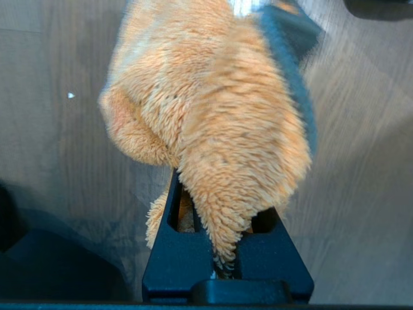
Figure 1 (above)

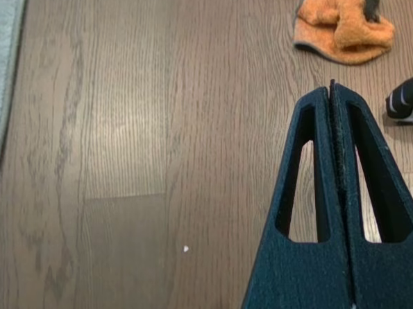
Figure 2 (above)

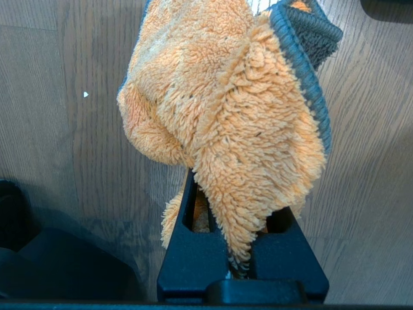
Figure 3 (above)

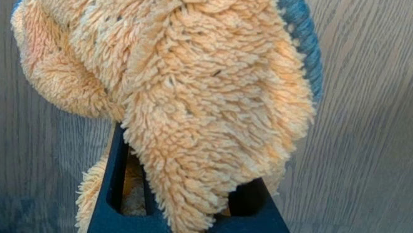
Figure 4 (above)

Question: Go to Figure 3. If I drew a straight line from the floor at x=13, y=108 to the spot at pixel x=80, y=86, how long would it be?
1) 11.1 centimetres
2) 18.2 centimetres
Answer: 1

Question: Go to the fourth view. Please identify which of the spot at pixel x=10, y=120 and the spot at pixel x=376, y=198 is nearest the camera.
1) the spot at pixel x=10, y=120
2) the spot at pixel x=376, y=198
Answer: 1

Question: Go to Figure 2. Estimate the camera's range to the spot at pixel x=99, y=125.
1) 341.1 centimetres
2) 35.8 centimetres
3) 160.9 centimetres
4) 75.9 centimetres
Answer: 4

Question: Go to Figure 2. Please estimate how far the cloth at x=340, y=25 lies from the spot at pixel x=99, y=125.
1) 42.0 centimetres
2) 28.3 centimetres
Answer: 1

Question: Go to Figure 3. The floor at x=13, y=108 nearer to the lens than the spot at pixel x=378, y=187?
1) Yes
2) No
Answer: 1

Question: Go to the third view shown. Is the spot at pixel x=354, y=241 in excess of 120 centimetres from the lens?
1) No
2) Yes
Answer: 1

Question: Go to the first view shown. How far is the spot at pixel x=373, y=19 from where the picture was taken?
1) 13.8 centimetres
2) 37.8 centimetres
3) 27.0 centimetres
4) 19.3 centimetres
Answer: 2

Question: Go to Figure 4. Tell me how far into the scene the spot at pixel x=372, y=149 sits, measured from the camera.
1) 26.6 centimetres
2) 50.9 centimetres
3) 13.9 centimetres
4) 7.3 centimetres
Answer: 2

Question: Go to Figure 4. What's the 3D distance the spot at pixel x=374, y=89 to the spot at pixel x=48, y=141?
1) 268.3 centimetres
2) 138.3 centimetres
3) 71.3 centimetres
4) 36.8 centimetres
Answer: 4

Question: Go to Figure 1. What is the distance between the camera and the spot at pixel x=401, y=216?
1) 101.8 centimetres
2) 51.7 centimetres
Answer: 2

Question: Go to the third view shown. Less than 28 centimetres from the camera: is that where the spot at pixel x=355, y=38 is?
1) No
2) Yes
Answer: 1

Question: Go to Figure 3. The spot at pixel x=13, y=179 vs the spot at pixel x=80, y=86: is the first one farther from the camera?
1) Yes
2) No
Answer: 1

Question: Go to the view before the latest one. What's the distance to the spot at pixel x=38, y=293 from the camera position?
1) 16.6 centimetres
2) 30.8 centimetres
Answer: 2

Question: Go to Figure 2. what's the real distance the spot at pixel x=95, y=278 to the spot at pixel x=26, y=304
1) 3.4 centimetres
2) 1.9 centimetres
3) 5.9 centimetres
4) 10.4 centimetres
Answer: 4

